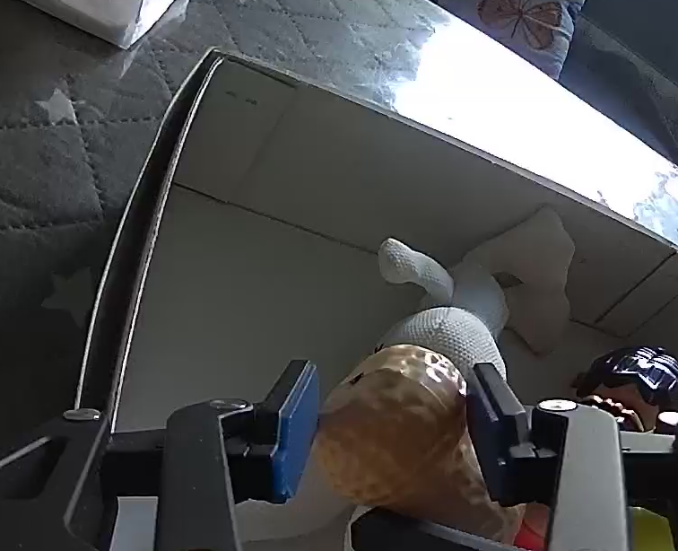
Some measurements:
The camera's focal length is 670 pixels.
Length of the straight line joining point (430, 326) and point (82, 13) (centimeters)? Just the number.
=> 22.6
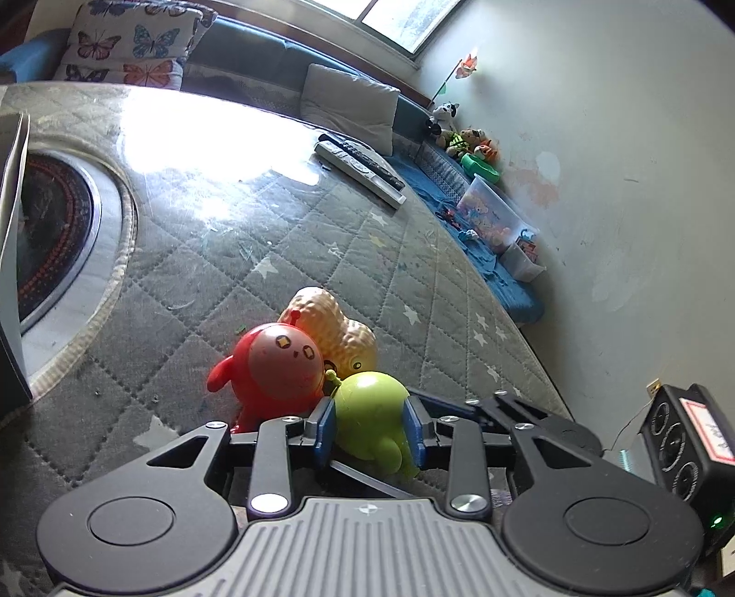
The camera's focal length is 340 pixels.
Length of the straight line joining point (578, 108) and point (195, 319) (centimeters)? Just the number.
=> 218.2
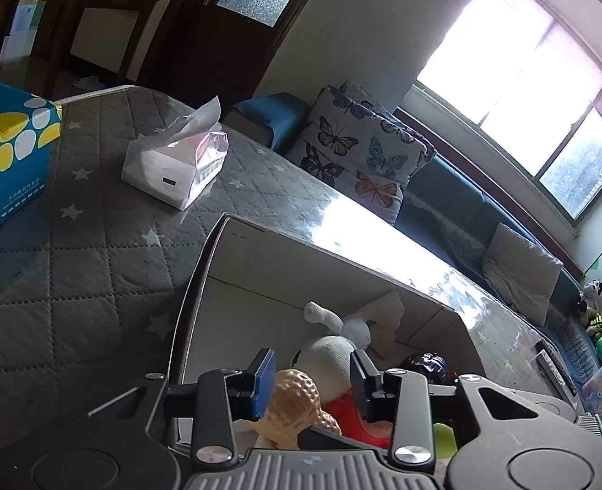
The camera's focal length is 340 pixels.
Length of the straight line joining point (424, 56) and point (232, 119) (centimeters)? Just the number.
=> 120.2
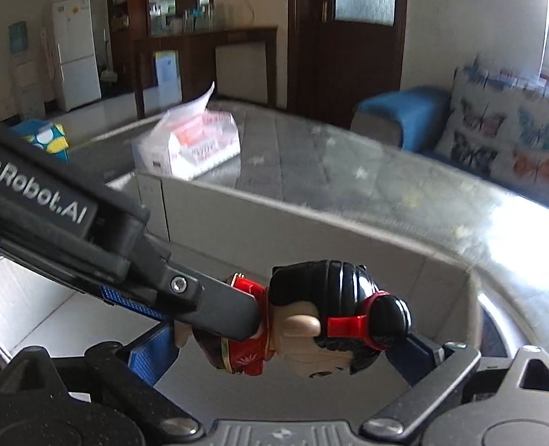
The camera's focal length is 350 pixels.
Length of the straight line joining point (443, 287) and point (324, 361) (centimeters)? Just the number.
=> 11.7
